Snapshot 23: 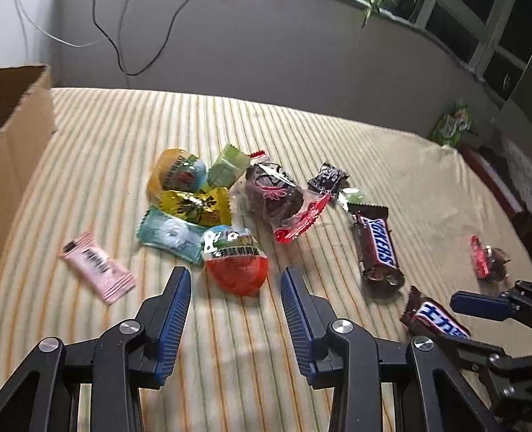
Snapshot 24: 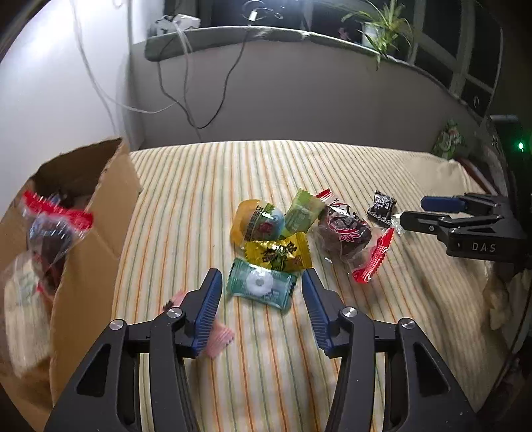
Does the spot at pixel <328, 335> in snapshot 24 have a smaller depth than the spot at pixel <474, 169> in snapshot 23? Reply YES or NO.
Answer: YES.
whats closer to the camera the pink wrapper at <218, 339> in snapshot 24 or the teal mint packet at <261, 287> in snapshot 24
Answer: pink wrapper
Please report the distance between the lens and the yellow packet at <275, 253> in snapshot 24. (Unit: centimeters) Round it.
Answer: 14
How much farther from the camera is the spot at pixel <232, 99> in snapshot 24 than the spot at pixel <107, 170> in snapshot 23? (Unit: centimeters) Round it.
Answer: 31
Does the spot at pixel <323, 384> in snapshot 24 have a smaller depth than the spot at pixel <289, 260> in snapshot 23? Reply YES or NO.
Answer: YES.
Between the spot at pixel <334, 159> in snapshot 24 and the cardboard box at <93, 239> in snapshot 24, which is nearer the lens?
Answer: cardboard box at <93, 239> in snapshot 24
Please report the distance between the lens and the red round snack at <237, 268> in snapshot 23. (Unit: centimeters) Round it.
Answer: 15
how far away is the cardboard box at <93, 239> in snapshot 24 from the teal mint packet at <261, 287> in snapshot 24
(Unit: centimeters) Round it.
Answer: 12
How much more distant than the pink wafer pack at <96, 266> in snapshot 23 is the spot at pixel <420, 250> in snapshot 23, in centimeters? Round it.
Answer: 10
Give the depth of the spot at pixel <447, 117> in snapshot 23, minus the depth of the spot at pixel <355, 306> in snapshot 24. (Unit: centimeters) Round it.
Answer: 68
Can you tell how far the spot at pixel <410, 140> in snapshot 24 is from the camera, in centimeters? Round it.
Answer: 64
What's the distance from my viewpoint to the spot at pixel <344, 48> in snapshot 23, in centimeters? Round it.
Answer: 59
